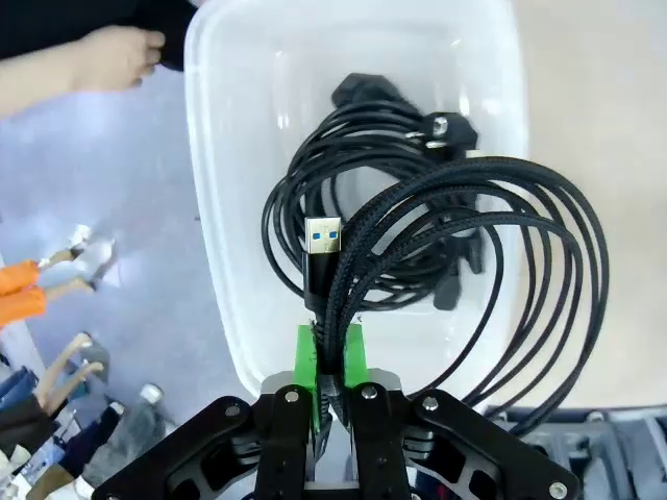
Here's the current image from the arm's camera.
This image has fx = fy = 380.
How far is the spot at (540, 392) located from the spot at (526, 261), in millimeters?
~168 mm
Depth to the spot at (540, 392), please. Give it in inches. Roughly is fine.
~15 in
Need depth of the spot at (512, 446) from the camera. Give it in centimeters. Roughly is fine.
~8 cm
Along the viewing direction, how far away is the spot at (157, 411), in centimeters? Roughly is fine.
~215 cm
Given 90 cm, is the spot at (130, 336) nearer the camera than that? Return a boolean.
false
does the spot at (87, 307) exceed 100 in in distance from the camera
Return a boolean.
false
